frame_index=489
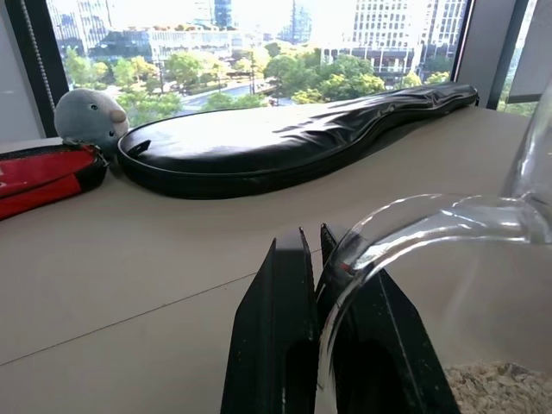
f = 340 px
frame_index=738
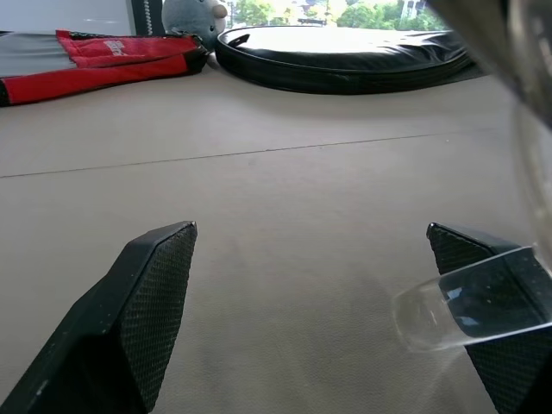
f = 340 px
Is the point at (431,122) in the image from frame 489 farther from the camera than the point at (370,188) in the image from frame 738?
Yes.
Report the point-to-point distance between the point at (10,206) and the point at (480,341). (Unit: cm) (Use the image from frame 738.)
16.9 centimeters.
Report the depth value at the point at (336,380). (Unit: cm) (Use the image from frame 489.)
6.8 centimeters.
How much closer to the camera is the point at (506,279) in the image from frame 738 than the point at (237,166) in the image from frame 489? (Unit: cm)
21.4 centimeters.
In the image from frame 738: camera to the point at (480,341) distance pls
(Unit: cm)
7.4 centimeters.
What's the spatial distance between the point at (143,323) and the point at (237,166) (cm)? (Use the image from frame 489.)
15.6 centimeters.
